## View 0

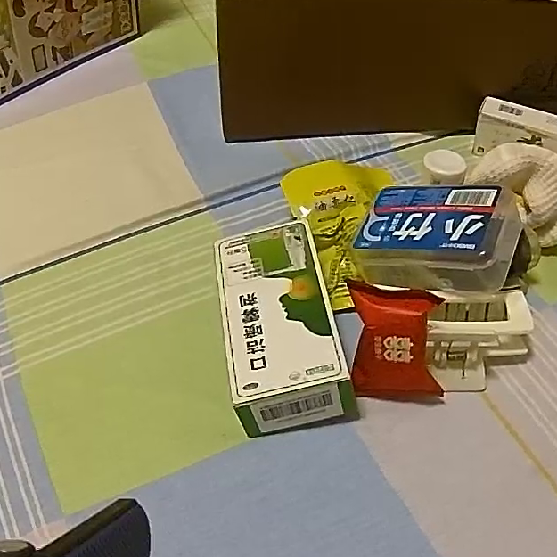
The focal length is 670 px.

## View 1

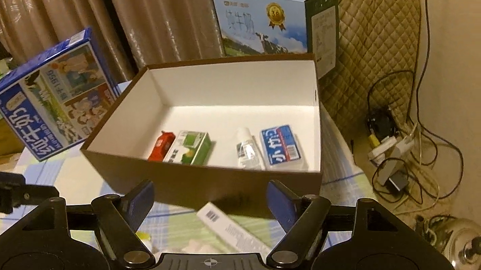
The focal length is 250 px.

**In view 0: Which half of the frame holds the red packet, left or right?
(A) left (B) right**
B

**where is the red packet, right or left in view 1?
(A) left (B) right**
A

